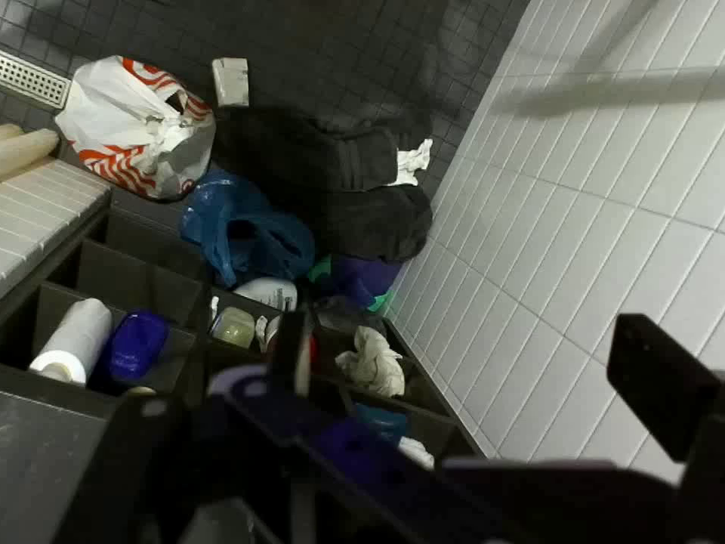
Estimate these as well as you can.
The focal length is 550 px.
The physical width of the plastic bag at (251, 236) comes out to thirty-three centimetres.
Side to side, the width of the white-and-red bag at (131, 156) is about thirty-five centimetres.
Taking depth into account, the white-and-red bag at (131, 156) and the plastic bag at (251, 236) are thirty-two centimetres apart.
